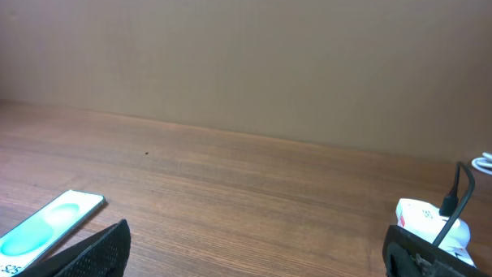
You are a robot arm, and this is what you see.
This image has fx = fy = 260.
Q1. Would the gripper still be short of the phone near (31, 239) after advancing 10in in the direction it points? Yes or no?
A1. no

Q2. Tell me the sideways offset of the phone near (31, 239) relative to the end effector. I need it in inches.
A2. Roughly 11.0in left.

